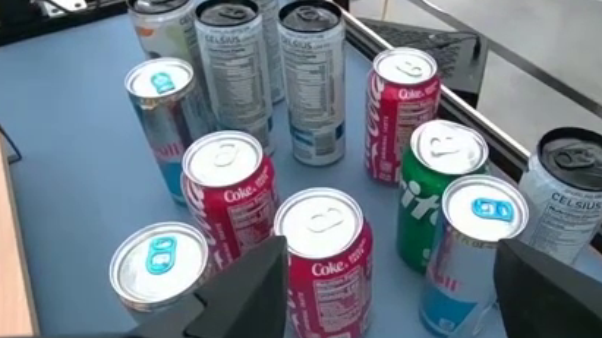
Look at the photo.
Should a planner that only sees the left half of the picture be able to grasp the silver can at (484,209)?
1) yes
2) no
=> 2
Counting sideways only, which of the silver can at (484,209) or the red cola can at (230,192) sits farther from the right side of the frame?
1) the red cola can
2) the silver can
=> 1
